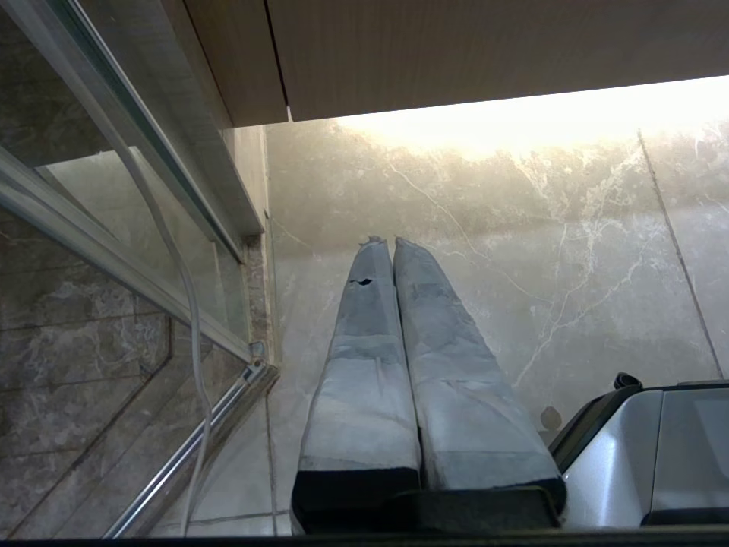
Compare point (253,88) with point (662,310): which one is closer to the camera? point (253,88)
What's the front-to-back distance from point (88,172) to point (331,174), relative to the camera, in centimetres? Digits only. 47.7
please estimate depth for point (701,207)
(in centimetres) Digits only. 71.8
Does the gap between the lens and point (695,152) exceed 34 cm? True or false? True
